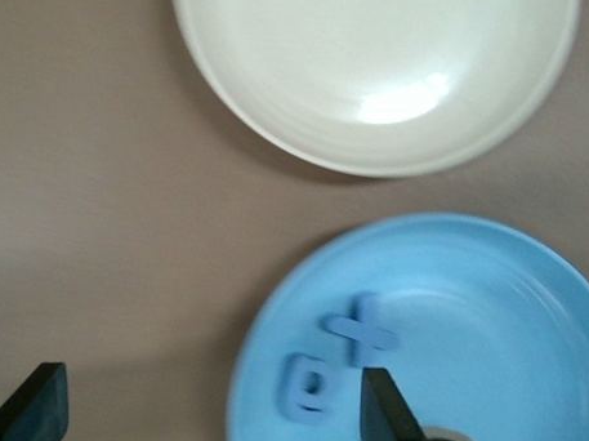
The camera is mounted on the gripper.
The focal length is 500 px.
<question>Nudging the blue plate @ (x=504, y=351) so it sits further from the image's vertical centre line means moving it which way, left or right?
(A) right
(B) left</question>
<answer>(A) right</answer>
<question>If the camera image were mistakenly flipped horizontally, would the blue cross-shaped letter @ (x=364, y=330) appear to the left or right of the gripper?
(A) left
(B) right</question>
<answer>(A) left</answer>
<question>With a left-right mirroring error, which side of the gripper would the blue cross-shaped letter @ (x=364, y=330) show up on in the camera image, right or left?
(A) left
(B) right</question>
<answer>(A) left</answer>
